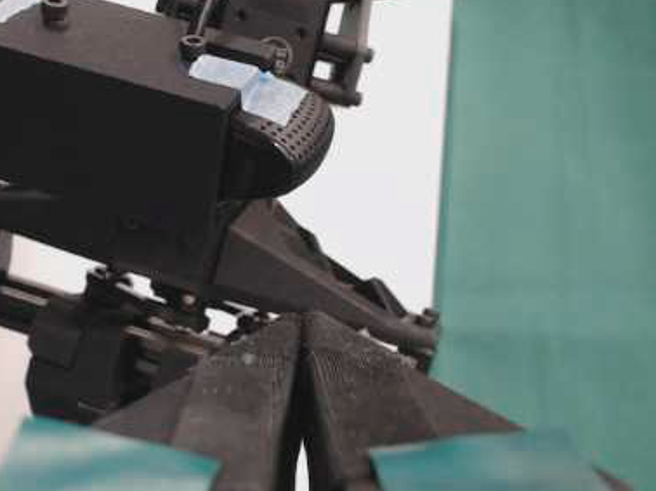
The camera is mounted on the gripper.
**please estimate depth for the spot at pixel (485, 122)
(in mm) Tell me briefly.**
The spot at pixel (485, 122) sits 549 millimetres from the camera.

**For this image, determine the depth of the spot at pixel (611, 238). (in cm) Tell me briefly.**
The range from the camera to the spot at pixel (611, 238) is 49.1 centimetres.

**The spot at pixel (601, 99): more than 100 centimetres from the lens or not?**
Nope

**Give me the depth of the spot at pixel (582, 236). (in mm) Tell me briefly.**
The spot at pixel (582, 236) sits 492 millimetres from the camera.

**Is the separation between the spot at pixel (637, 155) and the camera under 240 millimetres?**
Nope

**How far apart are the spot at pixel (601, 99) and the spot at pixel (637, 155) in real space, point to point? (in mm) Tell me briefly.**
The distance from the spot at pixel (601, 99) to the spot at pixel (637, 155) is 44 millimetres.

